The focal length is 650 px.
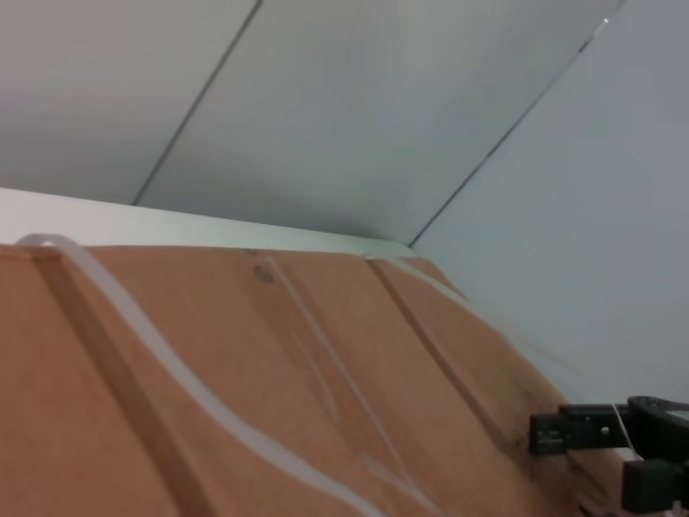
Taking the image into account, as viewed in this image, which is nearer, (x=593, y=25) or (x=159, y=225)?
(x=159, y=225)

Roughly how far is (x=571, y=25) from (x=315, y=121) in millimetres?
333

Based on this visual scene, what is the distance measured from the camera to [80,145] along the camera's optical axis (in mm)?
585

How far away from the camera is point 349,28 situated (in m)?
0.643

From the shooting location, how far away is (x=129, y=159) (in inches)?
24.41

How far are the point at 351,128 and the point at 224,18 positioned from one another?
20.4 cm

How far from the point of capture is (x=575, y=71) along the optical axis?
79.1cm

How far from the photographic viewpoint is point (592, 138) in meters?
0.779

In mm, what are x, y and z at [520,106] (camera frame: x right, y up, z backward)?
(229, 195, -826)

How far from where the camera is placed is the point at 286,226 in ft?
2.589

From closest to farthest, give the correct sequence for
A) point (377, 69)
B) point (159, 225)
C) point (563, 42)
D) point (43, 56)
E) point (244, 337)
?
point (244, 337) → point (43, 56) → point (159, 225) → point (377, 69) → point (563, 42)

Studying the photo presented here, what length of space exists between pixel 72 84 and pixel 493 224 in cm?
53.2

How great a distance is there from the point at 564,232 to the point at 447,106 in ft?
0.683

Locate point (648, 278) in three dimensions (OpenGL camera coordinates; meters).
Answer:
(0.347, -0.019, -0.739)

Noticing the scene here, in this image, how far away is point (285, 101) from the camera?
663mm

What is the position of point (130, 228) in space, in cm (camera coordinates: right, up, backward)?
(-17.8, 2.8, -56.7)

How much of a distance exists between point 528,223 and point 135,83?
497 millimetres

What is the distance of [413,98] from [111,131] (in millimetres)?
334

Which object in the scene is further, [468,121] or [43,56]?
[468,121]

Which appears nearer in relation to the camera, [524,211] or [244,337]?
[244,337]

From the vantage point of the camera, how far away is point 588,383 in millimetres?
775

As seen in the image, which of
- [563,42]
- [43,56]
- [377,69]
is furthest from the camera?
[563,42]

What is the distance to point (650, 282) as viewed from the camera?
29.02 inches
